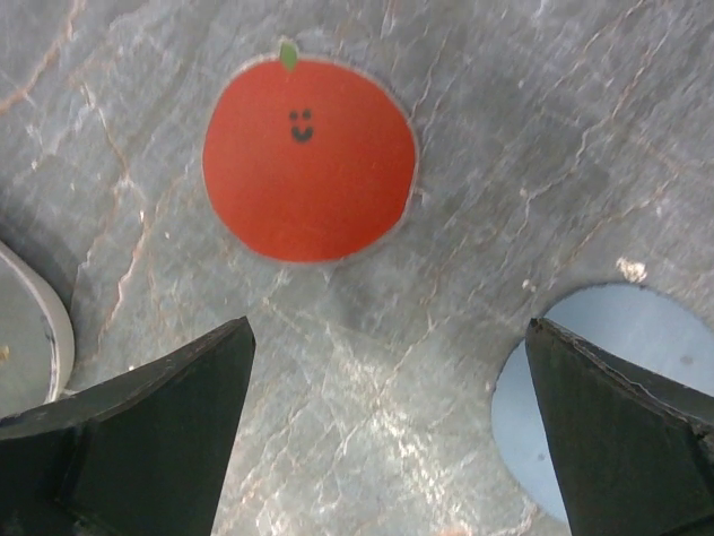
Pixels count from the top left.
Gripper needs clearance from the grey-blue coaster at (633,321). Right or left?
left

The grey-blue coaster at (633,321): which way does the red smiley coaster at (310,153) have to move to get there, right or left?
right

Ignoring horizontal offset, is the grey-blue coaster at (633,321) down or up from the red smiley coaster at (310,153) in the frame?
down

